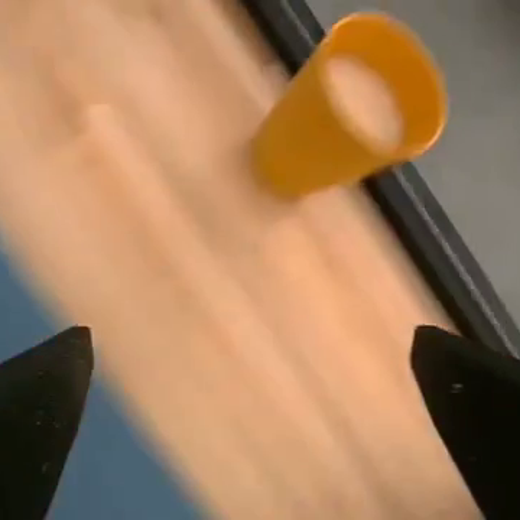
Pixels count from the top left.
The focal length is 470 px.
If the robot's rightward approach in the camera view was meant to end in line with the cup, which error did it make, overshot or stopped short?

Stopped short

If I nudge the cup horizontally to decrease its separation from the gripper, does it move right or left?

Left

